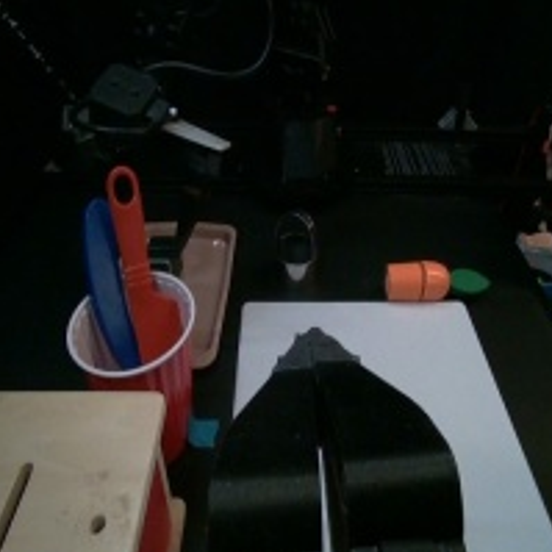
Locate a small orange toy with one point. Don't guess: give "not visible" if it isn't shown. [423, 281]
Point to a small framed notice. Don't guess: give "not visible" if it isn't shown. not visible
